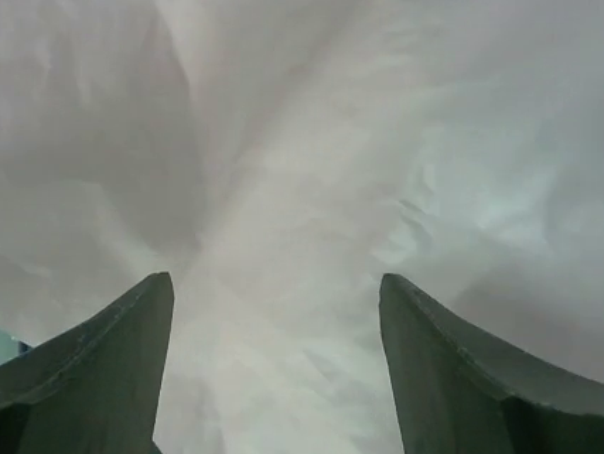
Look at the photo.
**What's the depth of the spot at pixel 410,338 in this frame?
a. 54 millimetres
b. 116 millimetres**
b

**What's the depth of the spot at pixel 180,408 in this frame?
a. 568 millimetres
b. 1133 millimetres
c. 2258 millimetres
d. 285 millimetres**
d

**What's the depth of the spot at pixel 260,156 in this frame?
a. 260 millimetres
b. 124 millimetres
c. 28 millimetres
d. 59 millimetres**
a

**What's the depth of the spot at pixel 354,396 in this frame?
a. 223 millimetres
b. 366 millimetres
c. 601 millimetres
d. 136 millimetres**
a

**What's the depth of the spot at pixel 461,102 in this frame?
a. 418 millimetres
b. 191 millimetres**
b

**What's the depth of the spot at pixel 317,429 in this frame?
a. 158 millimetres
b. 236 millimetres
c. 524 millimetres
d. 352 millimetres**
b

